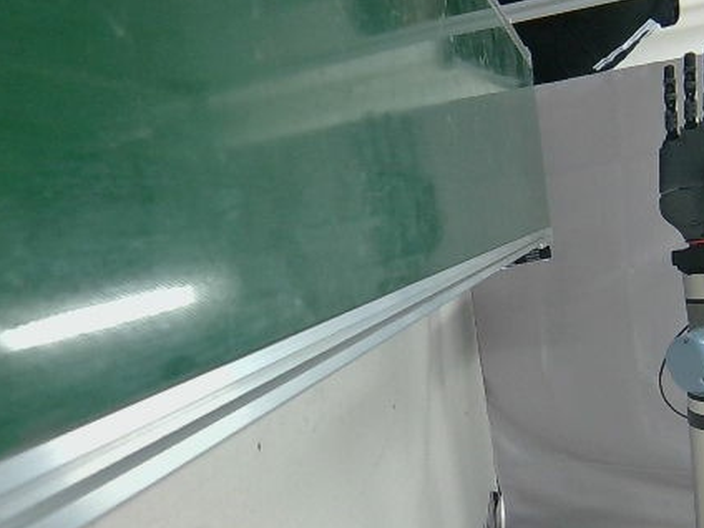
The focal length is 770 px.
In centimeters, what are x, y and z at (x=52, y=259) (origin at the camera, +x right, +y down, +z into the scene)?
(-5.5, -0.1, 14.3)

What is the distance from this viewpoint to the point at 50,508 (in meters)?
0.139

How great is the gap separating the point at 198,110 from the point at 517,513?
4.690 ft

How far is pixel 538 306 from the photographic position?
4.845 ft

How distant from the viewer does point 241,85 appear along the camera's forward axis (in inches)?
8.92

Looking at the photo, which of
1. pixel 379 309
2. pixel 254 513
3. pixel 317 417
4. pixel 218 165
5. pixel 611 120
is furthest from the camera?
pixel 611 120

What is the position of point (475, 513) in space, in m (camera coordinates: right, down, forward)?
(0.218, 0.440, 1.332)

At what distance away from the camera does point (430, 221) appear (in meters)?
0.435

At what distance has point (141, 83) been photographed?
0.177m

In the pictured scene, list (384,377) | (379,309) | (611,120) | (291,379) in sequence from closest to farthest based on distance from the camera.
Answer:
(291,379), (379,309), (384,377), (611,120)

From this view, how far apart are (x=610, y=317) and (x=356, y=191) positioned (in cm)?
122.6

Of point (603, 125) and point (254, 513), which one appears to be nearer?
point (254, 513)

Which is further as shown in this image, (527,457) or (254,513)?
(527,457)

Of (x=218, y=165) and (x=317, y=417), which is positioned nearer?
(x=218, y=165)

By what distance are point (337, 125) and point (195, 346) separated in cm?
13.9

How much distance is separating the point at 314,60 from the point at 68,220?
0.519 feet

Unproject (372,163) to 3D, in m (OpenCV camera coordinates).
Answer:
(0.009, -0.044, 0.336)

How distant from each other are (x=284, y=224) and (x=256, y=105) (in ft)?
0.124

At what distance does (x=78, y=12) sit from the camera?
0.522 feet

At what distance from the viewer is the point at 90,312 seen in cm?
15.1

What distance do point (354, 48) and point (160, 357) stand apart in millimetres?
200

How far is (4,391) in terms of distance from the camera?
130 mm

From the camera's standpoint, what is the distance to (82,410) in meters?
0.147
